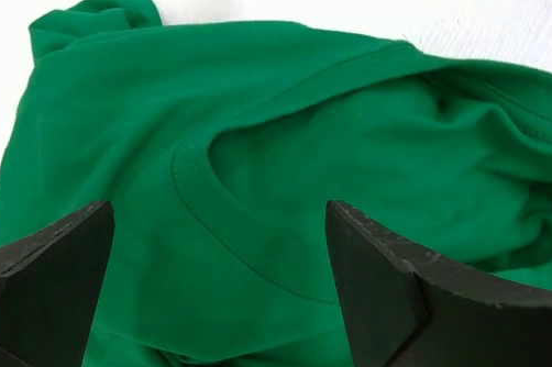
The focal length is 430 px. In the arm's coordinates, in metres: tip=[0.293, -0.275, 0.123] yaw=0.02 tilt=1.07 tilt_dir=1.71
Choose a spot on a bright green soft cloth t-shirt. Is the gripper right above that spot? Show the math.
Bright green soft cloth t-shirt: at (219, 134)
Going straight down, the gripper lands at: (228, 212)
Gap right in the image: about -0.003 m
Gap up in the image: about 0.031 m
Image right, in the arm's axes = (cos(yaw), sin(yaw)) = (cos(0.02), sin(0.02)) = (1.000, 0.020)
Image up, in the arm's axes = (-sin(yaw), cos(yaw)) = (-0.020, 1.000)
Move = gap right * image right + gap up * image up = -0.003 * (1.000, 0.020) + 0.031 * (-0.020, 1.000) = (-0.004, 0.031) m
New position = tip + move = (0.293, -0.275) + (-0.004, 0.031) = (0.289, -0.244) m
Distance to move = sqrt((-0.004)^2 + 0.031^2) = 0.031 m
Lined up (within 0.02 m)? 0.031 >= 0.02, so no
